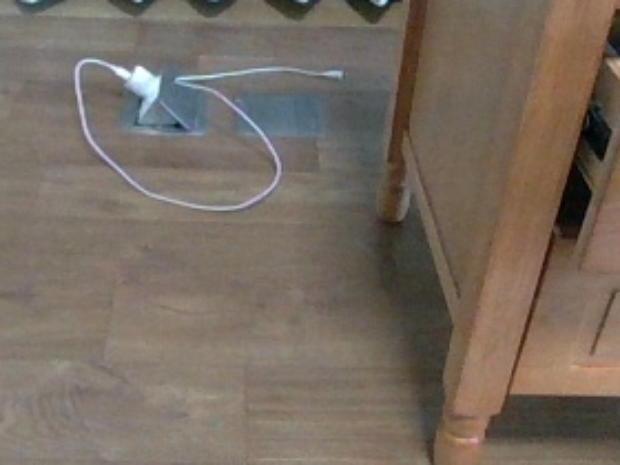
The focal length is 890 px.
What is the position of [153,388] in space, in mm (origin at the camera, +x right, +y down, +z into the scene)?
(-143, 142, 805)

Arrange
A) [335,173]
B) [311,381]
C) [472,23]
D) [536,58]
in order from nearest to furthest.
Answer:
[536,58]
[472,23]
[311,381]
[335,173]

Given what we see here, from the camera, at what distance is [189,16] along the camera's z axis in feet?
4.895

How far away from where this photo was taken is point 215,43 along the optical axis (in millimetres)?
1409

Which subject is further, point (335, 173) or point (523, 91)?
point (335, 173)

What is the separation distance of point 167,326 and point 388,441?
0.808 feet

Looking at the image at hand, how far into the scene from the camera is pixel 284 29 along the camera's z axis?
4.857ft

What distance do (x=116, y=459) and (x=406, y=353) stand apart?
0.974 ft

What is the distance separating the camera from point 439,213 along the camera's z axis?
792 mm

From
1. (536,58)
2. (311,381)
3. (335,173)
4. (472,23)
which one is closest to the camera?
(536,58)

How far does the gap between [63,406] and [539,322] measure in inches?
16.40

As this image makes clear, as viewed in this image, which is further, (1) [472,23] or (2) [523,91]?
(1) [472,23]

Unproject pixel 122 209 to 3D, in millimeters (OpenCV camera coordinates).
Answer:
(-220, -28, 1024)

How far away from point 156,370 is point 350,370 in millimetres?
183

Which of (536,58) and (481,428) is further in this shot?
(481,428)

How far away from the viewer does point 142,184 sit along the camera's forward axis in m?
1.066

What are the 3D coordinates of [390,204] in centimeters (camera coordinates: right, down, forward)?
(9.2, -3.3, 103.4)

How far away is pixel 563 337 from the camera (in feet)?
2.087

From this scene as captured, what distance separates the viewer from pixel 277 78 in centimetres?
133.1

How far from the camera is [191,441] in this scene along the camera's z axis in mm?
761

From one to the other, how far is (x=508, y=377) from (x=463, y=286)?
0.248 ft

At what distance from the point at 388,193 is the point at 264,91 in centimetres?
34.4

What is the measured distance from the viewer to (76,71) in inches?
50.58
